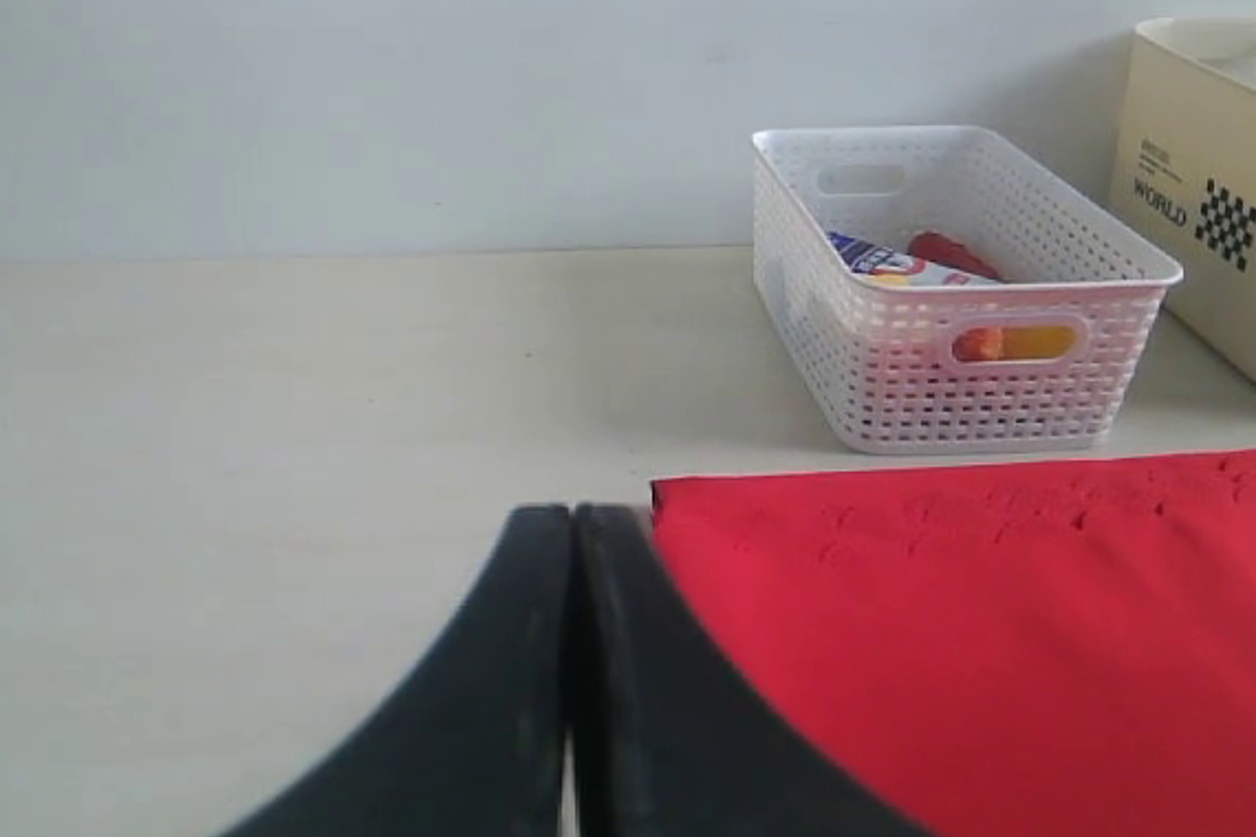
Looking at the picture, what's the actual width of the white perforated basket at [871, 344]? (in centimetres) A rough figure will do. Best guess: 20 cm.
